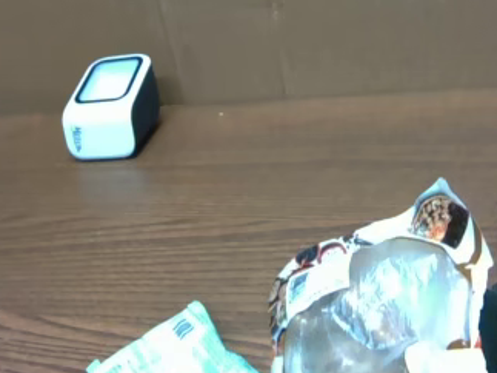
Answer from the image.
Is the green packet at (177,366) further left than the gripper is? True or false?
true
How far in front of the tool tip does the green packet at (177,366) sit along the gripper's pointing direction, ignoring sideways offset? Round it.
13cm
